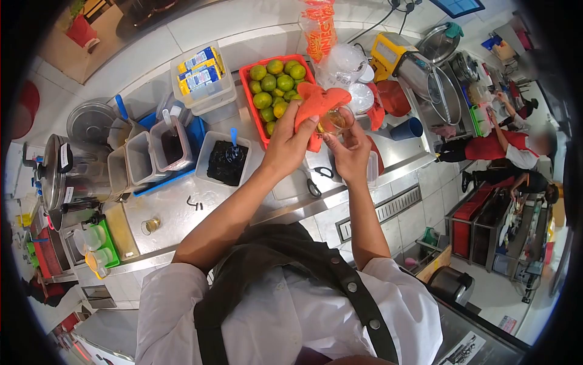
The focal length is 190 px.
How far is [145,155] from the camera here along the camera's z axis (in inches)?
20.16

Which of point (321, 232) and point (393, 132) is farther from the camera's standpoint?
point (321, 232)

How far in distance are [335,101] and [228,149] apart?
1.249ft

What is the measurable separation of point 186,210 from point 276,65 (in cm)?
58.9

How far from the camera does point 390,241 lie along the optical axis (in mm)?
1602

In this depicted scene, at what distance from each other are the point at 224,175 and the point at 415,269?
162.2 centimetres

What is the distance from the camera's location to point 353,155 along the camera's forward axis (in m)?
0.326

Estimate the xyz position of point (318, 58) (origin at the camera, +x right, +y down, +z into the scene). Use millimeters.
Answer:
(82, -406, 501)

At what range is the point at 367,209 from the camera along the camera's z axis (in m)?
0.366

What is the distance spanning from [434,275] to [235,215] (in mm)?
1704

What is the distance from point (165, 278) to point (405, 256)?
2027 millimetres

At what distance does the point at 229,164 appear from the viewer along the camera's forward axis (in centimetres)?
55.2

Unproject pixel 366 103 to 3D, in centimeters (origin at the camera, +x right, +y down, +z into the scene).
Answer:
(24.2, -26.6, 54.4)

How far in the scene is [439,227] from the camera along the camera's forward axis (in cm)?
166.9

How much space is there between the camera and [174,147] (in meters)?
0.554

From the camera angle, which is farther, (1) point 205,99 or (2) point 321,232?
(2) point 321,232

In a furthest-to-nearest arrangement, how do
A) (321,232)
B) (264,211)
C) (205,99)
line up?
(321,232) → (264,211) → (205,99)

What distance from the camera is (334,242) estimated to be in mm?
1484

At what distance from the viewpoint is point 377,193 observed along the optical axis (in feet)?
5.030

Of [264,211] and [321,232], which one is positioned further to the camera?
[321,232]

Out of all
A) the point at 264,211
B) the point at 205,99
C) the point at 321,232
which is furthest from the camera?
the point at 321,232

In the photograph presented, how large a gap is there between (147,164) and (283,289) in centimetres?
62.4

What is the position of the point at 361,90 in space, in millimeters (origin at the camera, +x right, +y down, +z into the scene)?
(223, -306, 531)
